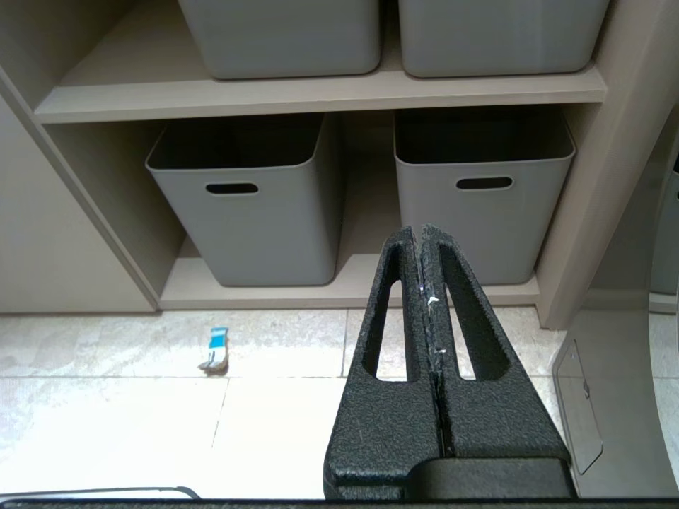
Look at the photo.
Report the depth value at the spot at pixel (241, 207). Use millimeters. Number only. 735
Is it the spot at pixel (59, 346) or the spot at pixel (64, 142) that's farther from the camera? spot at pixel (59, 346)
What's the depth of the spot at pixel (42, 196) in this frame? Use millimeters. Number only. 710
